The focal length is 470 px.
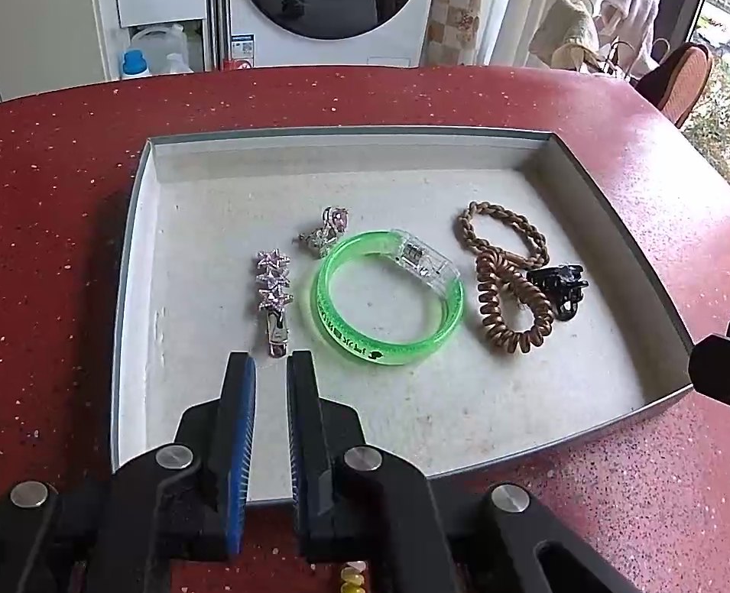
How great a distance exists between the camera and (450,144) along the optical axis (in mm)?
309

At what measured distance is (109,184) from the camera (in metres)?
0.269

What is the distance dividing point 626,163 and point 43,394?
1.593 ft

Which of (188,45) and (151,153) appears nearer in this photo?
(151,153)

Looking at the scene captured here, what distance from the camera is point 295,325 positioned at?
0.229 metres

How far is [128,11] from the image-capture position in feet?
3.025

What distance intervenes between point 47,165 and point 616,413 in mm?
399

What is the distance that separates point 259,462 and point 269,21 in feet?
3.843

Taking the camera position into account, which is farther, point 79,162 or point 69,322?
point 79,162

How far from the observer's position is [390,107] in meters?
0.372

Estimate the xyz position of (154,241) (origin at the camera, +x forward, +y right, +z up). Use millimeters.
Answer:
(244, -117, 30)

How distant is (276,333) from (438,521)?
0.523 ft

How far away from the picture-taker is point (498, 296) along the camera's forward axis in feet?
0.849

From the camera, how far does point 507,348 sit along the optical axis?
0.233 meters

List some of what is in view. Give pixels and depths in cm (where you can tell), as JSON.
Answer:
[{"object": "pink charm", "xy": [327, 230], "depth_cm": 25.3}, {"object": "grey tray", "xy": [577, 213], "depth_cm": 31.1}, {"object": "brown coil hair tie", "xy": [508, 300]}, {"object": "braided bracelet", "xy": [499, 230]}, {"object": "green bangle", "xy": [387, 300]}, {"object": "star hair clip", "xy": [273, 290], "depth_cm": 23.0}]

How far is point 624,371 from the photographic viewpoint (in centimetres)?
24.5

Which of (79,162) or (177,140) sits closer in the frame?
(177,140)

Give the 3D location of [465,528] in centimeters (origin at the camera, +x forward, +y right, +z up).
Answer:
(7.5, 1.9, -4.0)
